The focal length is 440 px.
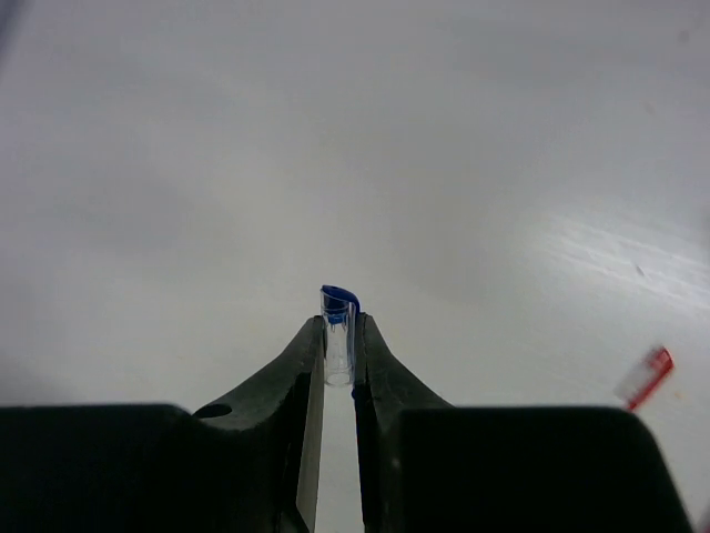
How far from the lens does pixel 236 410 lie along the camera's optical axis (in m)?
0.073

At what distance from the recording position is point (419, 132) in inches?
12.49

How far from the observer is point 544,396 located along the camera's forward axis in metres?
0.271

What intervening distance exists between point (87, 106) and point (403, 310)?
0.371 m

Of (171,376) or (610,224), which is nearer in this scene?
(610,224)

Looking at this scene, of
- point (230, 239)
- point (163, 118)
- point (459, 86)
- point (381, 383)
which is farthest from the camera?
point (163, 118)

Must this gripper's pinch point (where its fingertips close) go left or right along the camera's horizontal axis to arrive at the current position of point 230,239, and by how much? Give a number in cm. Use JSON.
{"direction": "left", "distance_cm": 9.8}

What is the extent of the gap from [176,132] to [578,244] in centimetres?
33.6

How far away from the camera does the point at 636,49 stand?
0.914 ft

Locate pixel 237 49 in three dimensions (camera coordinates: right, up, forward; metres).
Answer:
(-0.103, 0.191, 0.377)

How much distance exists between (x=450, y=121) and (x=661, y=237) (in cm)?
15.3

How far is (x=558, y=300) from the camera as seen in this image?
275mm

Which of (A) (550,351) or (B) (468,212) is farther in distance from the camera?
(B) (468,212)

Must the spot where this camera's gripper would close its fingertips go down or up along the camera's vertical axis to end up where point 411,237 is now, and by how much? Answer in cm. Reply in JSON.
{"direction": "up", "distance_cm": 4.2}

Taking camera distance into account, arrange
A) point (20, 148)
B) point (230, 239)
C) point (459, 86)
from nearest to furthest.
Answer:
point (459, 86) < point (230, 239) < point (20, 148)

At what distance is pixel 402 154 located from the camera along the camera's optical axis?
0.319 metres

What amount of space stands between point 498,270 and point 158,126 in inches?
12.62

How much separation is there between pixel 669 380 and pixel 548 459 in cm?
28.1

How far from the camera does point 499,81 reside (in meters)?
0.304

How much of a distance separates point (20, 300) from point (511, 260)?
450mm

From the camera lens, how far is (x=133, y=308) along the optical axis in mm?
377

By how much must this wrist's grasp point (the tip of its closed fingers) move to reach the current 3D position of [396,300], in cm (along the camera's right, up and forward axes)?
(3.3, -0.2, 15.8)

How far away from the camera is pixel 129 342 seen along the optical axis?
375 millimetres

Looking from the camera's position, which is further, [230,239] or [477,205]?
[230,239]

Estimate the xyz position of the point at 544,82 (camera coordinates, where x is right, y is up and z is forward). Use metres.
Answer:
(0.127, 0.126, 0.294)

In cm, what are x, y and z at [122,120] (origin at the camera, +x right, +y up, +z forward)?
(-22.0, 14.0, 40.8)

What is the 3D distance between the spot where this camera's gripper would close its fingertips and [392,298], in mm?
162
